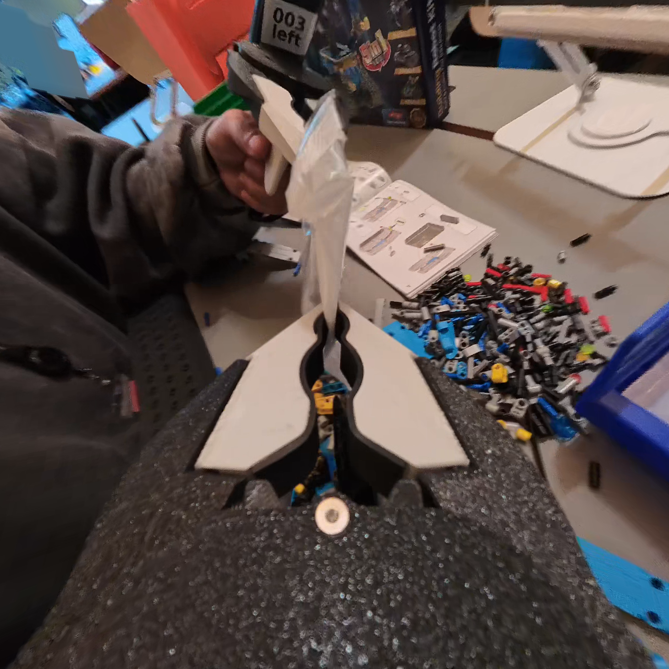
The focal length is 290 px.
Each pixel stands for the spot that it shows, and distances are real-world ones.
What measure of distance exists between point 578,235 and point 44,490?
53.0 cm

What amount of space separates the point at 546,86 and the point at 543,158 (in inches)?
7.28

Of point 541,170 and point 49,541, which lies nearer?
point 49,541

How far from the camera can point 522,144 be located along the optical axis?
38.0 centimetres

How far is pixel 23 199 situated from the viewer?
0.331m

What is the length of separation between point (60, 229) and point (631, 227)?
0.634 metres

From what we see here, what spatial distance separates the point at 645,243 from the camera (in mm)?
260

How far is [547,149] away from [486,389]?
1.107 ft

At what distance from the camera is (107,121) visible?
2.572m

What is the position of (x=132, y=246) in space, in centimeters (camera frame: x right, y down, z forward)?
(-27.5, -12.0, 39.2)

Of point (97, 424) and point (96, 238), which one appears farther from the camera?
point (96, 238)

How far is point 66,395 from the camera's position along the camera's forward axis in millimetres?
283

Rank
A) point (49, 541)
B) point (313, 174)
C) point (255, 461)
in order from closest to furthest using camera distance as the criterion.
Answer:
point (255, 461) < point (313, 174) < point (49, 541)

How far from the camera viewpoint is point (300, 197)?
0.379 feet

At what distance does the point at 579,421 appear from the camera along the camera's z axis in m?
0.204

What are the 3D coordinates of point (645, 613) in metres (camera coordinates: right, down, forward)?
(0.165, 0.148, 0.151)

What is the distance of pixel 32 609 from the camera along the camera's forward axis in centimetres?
20.9
